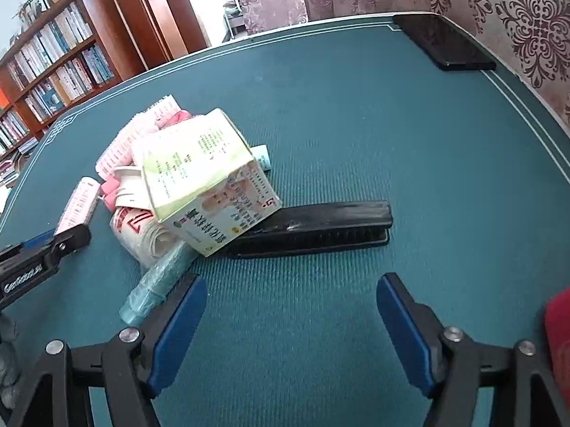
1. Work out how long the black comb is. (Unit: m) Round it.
about 0.08 m
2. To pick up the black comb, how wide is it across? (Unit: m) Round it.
about 0.03 m
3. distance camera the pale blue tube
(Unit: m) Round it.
about 0.15 m
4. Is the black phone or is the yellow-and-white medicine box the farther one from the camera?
the black phone
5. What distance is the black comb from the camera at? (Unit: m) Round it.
about 0.14 m
